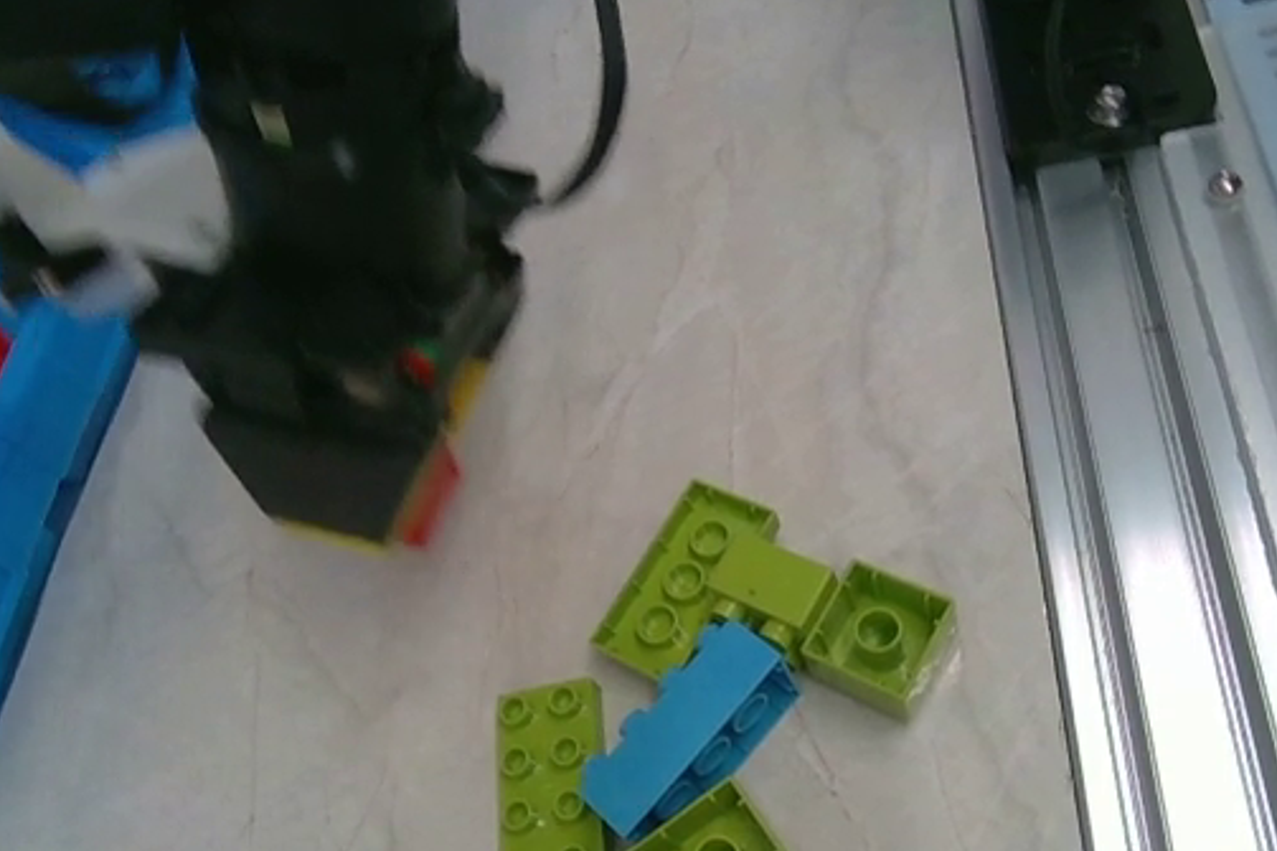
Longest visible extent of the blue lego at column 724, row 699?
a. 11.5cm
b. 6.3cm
b

